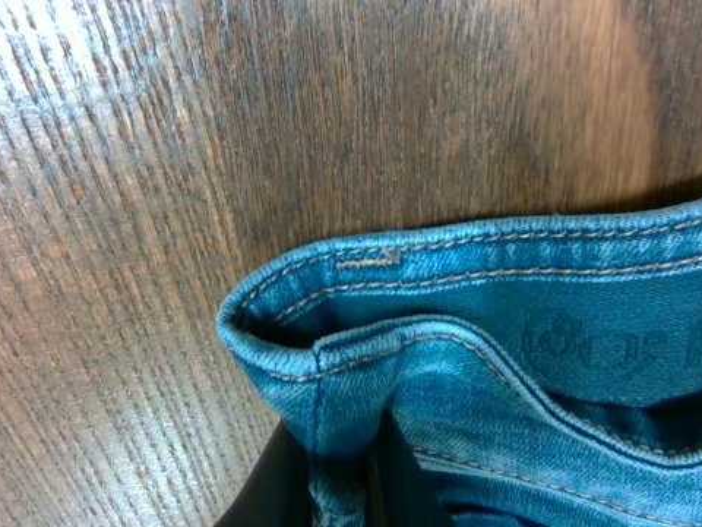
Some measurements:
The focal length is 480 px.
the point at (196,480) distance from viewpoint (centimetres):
11
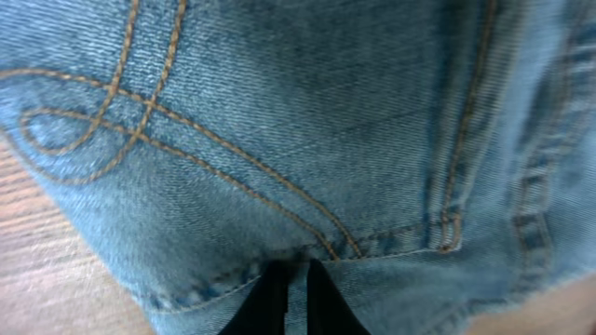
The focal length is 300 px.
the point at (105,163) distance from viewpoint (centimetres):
10
